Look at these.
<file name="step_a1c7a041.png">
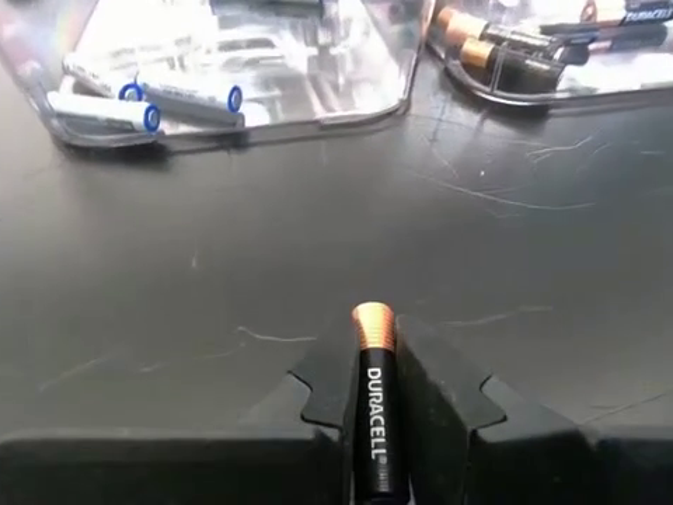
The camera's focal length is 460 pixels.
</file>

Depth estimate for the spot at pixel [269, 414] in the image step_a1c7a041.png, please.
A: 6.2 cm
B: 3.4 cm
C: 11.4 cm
A
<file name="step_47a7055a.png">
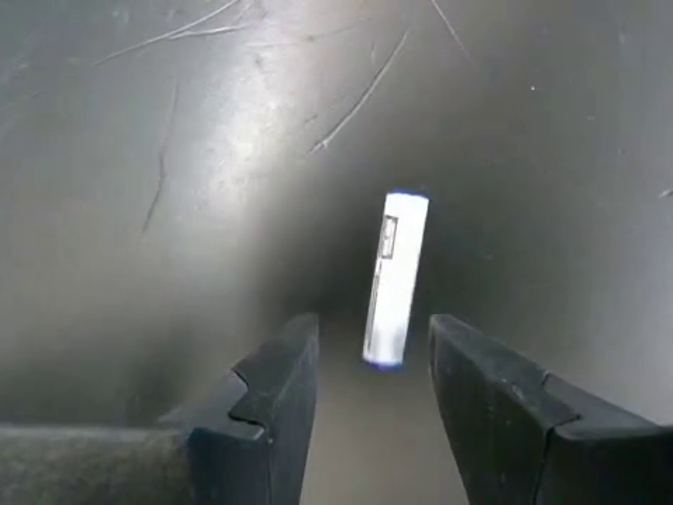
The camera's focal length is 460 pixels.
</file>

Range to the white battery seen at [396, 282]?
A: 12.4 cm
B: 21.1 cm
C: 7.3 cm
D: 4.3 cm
A
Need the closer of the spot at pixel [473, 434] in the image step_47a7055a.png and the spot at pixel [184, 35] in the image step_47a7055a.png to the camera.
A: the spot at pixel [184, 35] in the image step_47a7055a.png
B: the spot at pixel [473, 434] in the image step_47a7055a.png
B
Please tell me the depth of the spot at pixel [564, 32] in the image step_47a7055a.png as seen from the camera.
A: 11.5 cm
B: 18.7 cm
A
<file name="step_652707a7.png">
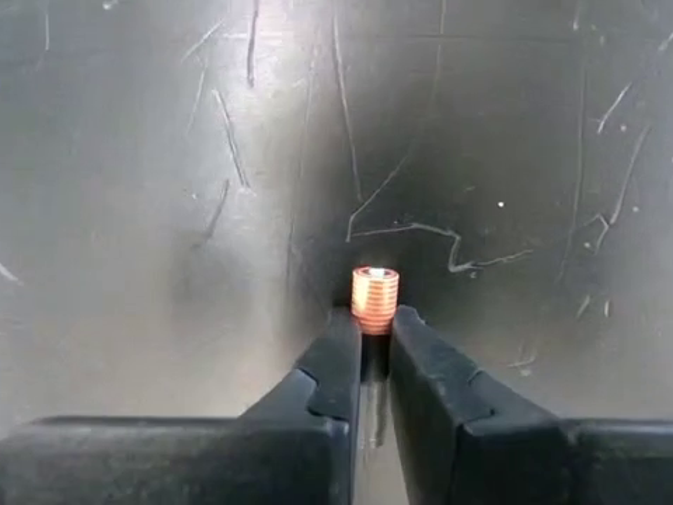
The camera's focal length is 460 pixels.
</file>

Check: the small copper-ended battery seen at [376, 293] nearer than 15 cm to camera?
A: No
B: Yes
B
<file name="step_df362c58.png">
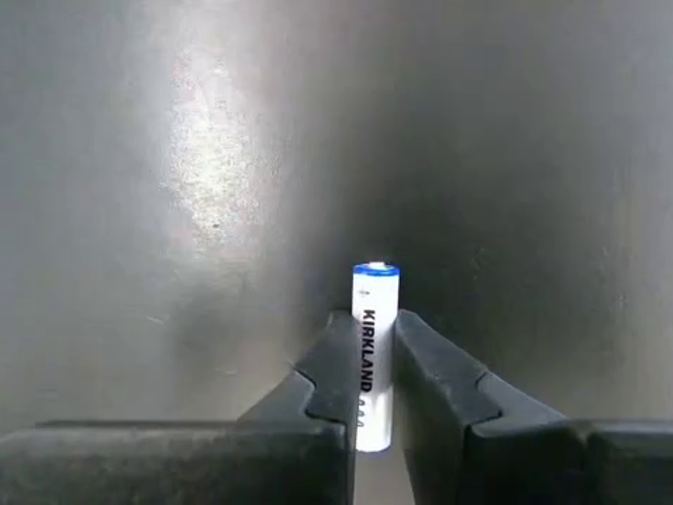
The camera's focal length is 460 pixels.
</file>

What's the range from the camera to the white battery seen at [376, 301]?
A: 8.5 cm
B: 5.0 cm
A
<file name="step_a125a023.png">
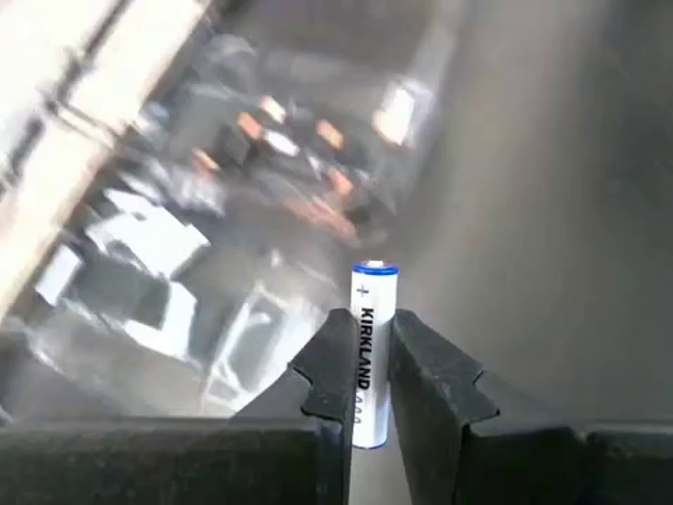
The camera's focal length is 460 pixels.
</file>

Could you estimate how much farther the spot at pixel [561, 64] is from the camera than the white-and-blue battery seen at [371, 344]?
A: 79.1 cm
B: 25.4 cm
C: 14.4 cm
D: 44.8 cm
B
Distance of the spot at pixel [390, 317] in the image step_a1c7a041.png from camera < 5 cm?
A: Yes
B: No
B
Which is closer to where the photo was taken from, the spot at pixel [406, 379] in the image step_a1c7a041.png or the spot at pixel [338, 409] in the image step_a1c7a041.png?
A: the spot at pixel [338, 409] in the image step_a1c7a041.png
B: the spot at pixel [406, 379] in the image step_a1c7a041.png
A
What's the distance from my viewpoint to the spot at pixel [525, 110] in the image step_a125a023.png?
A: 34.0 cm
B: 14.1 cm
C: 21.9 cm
A
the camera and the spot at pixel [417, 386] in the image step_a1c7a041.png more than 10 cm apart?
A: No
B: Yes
A
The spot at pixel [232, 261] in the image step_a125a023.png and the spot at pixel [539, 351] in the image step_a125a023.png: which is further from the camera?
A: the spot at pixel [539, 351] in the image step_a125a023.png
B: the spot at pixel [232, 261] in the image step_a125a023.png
B
